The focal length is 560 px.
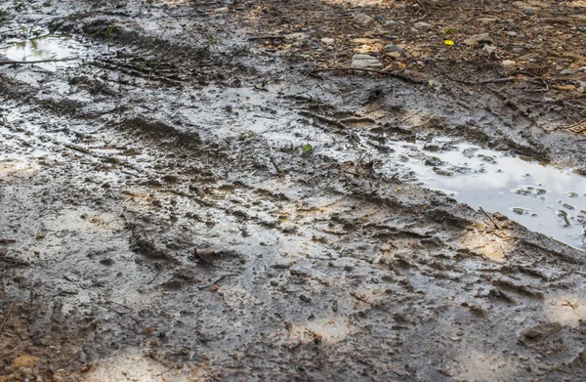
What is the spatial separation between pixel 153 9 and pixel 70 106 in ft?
8.41

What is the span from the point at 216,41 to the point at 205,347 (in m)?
3.82

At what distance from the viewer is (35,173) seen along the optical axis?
11.4 feet

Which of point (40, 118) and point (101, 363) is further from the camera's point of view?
point (40, 118)

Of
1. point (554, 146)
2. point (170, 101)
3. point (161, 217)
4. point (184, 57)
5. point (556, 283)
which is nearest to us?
point (556, 283)

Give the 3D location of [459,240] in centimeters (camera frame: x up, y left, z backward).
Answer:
(-25, -83, -278)

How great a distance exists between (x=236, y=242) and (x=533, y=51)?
3527 mm

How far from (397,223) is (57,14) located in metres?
5.49

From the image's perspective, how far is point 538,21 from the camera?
5594mm

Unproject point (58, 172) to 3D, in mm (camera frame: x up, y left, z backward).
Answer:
(116, 1467, -3480)

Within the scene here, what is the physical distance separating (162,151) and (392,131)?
5.14 feet

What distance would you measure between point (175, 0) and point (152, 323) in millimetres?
5382

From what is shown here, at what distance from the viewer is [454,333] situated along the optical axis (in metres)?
2.23

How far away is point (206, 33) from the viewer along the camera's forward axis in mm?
5586

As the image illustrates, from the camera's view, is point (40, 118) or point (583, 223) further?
point (40, 118)

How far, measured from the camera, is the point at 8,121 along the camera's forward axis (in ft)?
13.7

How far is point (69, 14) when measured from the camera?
657 cm

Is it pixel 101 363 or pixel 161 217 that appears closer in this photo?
pixel 101 363

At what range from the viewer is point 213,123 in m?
3.97

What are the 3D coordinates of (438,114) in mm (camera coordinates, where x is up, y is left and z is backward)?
(543, -1034, -3973)

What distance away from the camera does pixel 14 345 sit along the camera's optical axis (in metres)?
2.17

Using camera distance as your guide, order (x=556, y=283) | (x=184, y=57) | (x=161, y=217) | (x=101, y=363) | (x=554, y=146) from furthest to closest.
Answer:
(x=184, y=57) → (x=554, y=146) → (x=161, y=217) → (x=556, y=283) → (x=101, y=363)

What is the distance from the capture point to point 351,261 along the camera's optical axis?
267 cm
